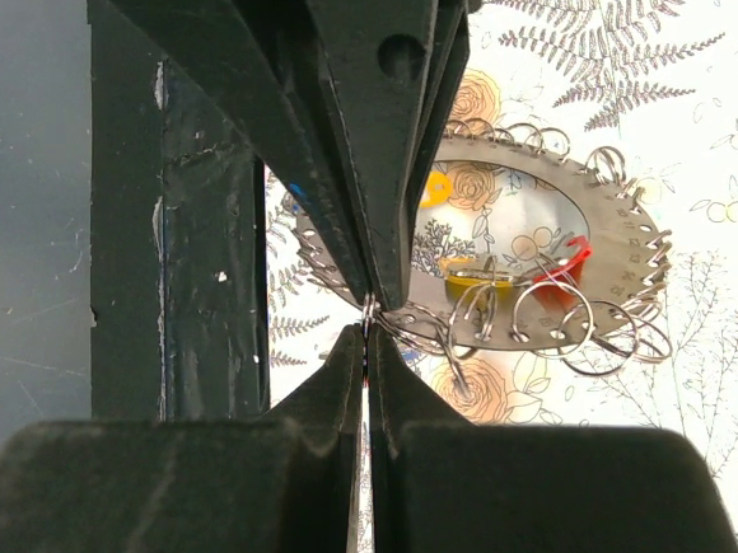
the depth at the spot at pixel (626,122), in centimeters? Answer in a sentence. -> The spot at pixel (626,122) appears at a camera distance of 23.1 cm.
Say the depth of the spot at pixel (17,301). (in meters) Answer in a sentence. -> Seen from the camera, the spot at pixel (17,301) lies at a depth of 0.338 m.
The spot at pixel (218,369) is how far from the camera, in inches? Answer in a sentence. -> From where the picture was taken, the spot at pixel (218,369) is about 11.4 in away.
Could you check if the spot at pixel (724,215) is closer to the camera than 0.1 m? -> no
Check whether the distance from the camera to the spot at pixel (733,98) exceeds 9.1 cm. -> yes
